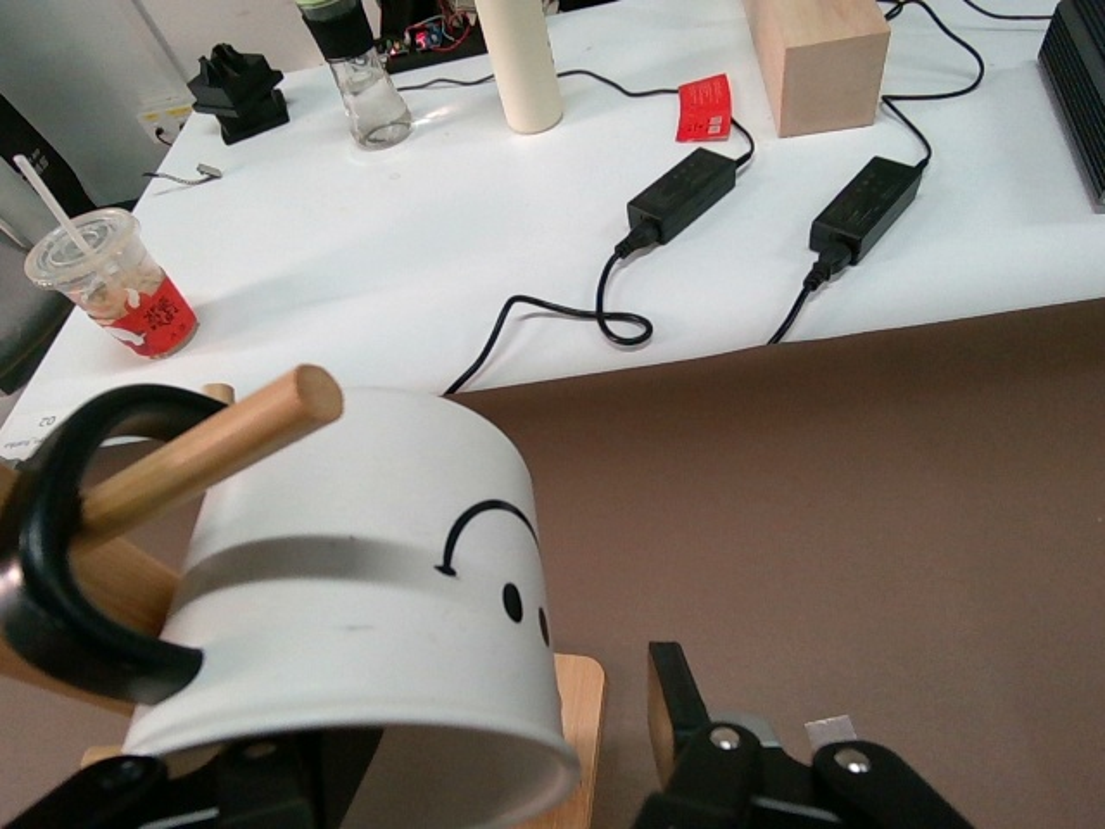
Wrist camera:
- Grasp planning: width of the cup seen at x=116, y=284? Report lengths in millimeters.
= 80
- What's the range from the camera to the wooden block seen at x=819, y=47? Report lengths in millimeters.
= 611
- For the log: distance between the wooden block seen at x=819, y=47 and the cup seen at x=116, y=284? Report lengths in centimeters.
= 66.8
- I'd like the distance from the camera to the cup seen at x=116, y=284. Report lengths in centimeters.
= 58.3
